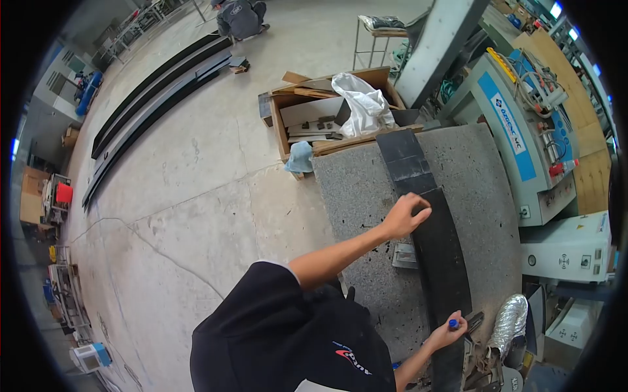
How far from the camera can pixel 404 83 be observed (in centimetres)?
108.3

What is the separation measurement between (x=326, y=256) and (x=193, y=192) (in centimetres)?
164.8

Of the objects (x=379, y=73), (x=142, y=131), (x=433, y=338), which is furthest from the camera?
(x=142, y=131)

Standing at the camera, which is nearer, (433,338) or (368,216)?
(433,338)

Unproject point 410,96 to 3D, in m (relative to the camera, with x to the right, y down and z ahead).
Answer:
(0.622, -0.692, 1.113)

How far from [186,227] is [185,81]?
5.507 feet

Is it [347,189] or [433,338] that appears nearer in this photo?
[433,338]

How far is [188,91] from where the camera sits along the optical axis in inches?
71.35

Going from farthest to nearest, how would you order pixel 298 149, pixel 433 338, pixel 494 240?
1. pixel 298 149
2. pixel 494 240
3. pixel 433 338

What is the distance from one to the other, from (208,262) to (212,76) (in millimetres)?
2041

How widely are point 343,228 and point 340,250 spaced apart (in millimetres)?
277

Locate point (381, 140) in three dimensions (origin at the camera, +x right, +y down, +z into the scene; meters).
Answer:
(0.224, -0.209, 0.660)

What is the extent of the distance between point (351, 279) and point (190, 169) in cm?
173.4

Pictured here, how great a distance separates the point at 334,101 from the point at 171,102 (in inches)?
86.58

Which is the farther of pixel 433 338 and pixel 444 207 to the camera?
pixel 444 207

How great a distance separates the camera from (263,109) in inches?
56.67

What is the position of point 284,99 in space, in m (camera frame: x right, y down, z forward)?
(-0.210, -0.641, 1.153)

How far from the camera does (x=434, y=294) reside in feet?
1.673

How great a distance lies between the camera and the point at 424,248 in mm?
540

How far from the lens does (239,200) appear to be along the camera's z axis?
1.499 metres

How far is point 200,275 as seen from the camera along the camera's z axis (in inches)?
56.39

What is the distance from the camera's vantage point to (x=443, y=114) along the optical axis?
1.213 metres

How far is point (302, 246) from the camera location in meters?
1.387
